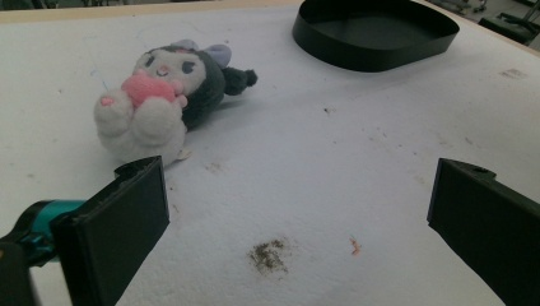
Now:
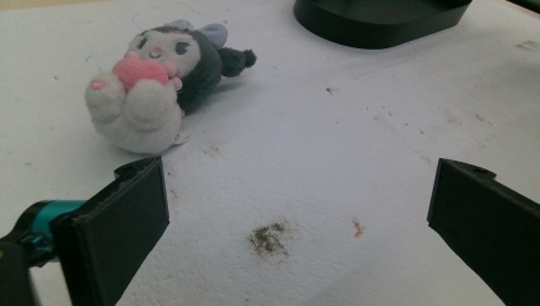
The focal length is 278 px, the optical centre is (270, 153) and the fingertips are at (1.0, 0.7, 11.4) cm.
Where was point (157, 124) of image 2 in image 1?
[163, 140]
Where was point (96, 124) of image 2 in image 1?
[102, 138]
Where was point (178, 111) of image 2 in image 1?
[183, 128]
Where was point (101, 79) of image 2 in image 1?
[110, 95]
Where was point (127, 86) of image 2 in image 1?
[136, 102]
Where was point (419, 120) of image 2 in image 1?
[412, 142]
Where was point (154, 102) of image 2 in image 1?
[162, 119]
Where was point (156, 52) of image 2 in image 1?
[163, 71]
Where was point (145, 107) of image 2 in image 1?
[153, 124]
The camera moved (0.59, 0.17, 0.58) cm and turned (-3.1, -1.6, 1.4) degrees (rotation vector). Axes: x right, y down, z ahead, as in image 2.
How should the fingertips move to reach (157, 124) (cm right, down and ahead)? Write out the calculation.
In image 1: (163, 140)
Lens distortion: small
With the camera's turn undone = (163, 140) rotated by (3.1, 1.6, -1.4) degrees = (171, 128)
Shift in x = 171 - 157 = 14 px
Pixels from centre = 171 - 270 = -99 px
Depth = (focal length × move right - pixels from centre × move ahead) / shift = (278 × 0.59 - (-99) × 0.58) / 14 = (164.02 - (-57.42)) / 14 = 221.44 / 14 = 15.8 cm
Right of the camera = (x - centre x) × depth / focal length = (157 - 270) × 15.8 / 278 = -6.4 cm
Down from the camera = (y - centre y) × depth / focal length = (124 - 153) × 15.8 / 278 = -1.6 cm
Offset = (right, down, depth) - fingertips = (-6.4, -1.6, 15.8) - (1.0, 0.7, 11.4) = (-7.4, -2.3, 4.4) cm
Between the fingers? no
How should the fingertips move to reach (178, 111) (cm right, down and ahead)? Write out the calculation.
In image 1: (183, 128)
Lens distortion: small
With the camera's turn undone = (183, 128) rotated by (3.1, 1.6, -1.4) degrees = (190, 115)
Shift in x = 190 - 178 = 12 px
Pixels from centre = 190 - 270 = -80 px
Depth = (focal length × move right - pixels from centre × move ahead) / shift = (278 × 0.59 - (-80) × 0.58) / 12 = (164.02 - (-46.4)) / 12 = 210.42 / 12 = 17.5 cm
Right of the camera = (x - centre x) × depth / focal length = (178 - 270) × 17.5 / 278 = -5.8 cm
Down from the camera = (y - centre y) × depth / focal length = (111 - 153) × 17.5 / 278 = -2.6 cm
Offset = (right, down, depth) - fingertips = (-5.8, -2.6, 17.5) - (1.0, 0.7, 11.4) = (-6.8, -3.3, 6.1) cm
Between the fingers? no
